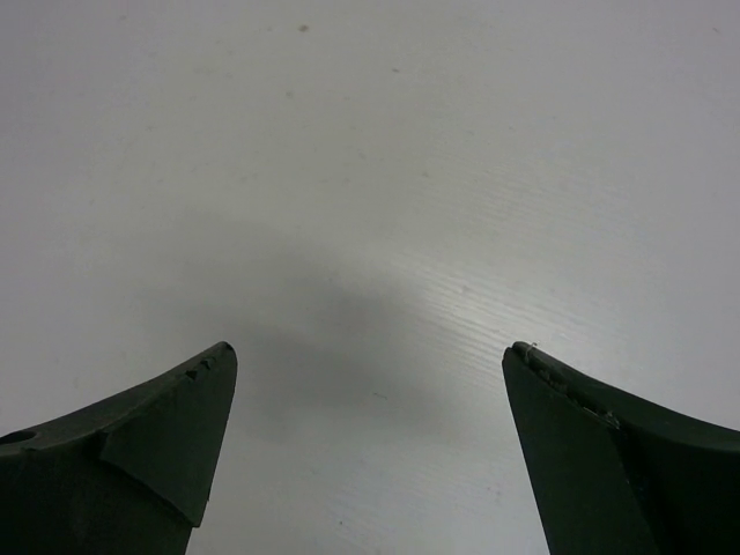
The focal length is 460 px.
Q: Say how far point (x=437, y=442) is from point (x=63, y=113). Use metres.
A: approximately 0.336 meters
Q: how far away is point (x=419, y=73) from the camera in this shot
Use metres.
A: approximately 0.302 meters
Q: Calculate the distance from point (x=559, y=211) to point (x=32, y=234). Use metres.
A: approximately 0.352 meters
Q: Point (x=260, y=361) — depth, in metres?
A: approximately 0.295 meters
